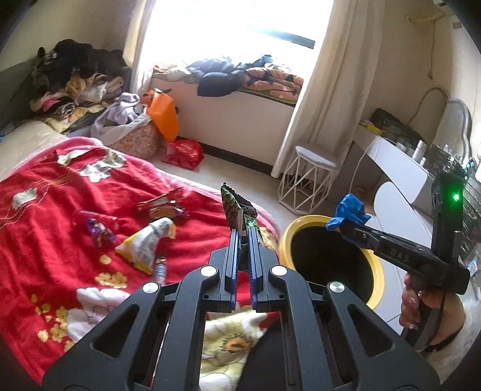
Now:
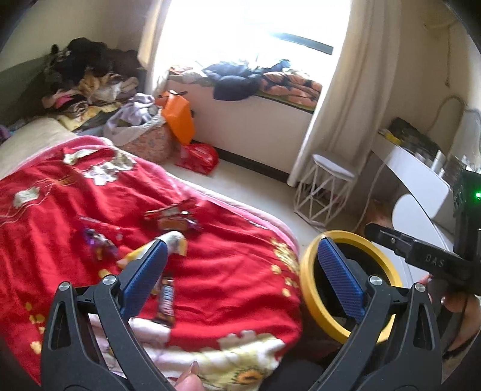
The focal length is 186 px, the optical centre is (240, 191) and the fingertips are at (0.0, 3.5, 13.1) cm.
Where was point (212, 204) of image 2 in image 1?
[198, 194]
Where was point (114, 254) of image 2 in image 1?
[112, 241]
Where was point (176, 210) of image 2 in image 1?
[165, 200]
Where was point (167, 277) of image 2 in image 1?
[160, 257]
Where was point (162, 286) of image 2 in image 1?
[156, 265]
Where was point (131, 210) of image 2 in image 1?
[125, 203]
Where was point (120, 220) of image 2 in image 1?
[115, 211]
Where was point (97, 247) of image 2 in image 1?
[98, 235]
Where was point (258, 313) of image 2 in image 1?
[242, 287]
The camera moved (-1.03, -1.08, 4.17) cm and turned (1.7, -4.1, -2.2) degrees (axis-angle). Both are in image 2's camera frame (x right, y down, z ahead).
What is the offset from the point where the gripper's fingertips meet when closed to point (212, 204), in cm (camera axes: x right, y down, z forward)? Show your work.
In image 1: (198, 194)
Lens distortion: small
With the camera's turn undone = (198, 194) rotated by (-1.7, 4.1, 2.2) degrees = (212, 198)
Parallax in y = 198 - 204 = -6 px, too small to triangulate
Depth by eye: about 35.6 cm
Right of the camera = (x - centre x) * depth / focal length = (212 - 240) * 35.6 / 186 = -5.4 cm
Down from the camera = (y - centre y) * depth / focal length = (204 - 191) * 35.6 / 186 = 2.5 cm
Offset = (right, down, depth) - fingertips = (-5.4, 2.5, 35.6) - (0.0, 3.5, 13.1) = (-5.4, -1.0, 22.5) cm
Is that point where the fingertips would close? no
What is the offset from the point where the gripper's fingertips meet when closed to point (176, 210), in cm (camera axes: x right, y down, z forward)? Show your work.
In image 1: (165, 200)
Lens distortion: small
With the camera's turn undone = (165, 200) rotated by (-1.7, 4.1, 2.2) degrees = (180, 203)
Parallax in y = 203 - 210 = -7 px, too small to triangulate
Depth by eye: about 29.8 cm
Right of the camera: about -10.8 cm
Down from the camera: about 3.3 cm
Offset = (right, down, depth) - fingertips = (-10.8, 3.3, 29.8) - (0.0, 3.5, 13.1) = (-10.8, -0.2, 16.7) cm
Is that point where the fingertips would close? no
